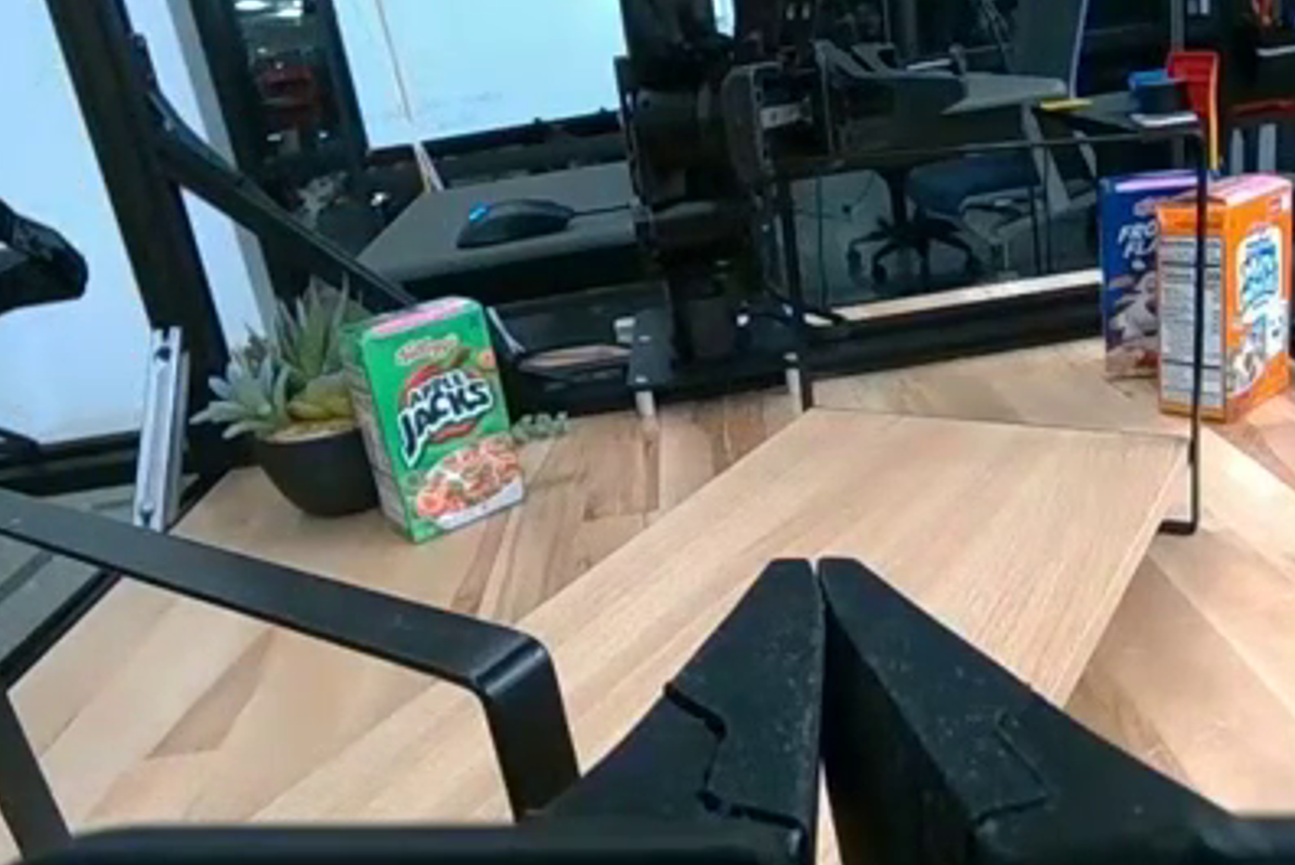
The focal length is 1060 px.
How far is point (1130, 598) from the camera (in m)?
0.444
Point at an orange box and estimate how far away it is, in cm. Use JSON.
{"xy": [1250, 200], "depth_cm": 56.1}
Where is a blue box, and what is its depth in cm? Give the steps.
Position in the image: (1130, 194)
Edges: (1148, 174), (1148, 373)
Apparent size = 373 - 174 = 199 px
Real size ≈ 12.4 cm
Depth = focal length · real size / apparent size = 1060 · 12.4 / 199 = 66.1 cm
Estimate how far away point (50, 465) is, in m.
0.778
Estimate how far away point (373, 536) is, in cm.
61.6
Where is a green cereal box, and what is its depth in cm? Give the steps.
Position in the image: (432, 412)
Edges: (408, 310), (459, 526)
Apparent size = √((459 - 408)² + (526 - 310)²) = 222 px
Real size ≈ 12.9 cm
Depth = focal length · real size / apparent size = 1060 · 12.9 / 222 = 61.6 cm
